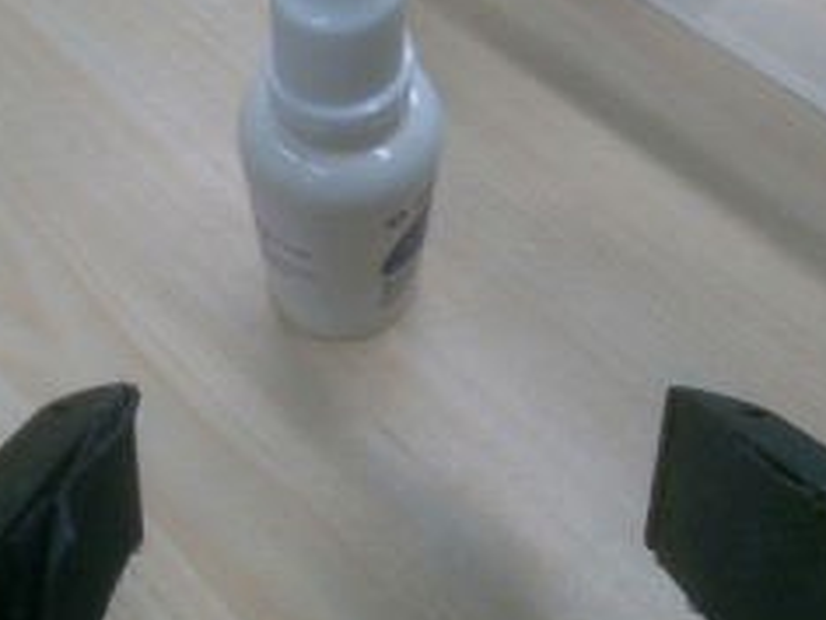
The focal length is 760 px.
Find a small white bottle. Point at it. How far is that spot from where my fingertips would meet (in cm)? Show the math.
Where the fingertips would meet: pixel (383, 436), depth ≈ 11.2 cm
Small white bottle: pixel (341, 152), depth ≈ 10.6 cm
Ahead = object depth − fingertip depth = 10.6 − 11.2 = -0.6 cm
Right of the fingertips ≈ -0.6 cm
Down from the fingertips ≈ -4.0 cm
Distance = √(ahead² + right² + down²) = √((-0.6)² + (-0.6)² + (-4.0)²) = 4.1 cm
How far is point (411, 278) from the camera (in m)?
0.14
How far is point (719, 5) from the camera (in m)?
0.18
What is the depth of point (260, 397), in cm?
14.8
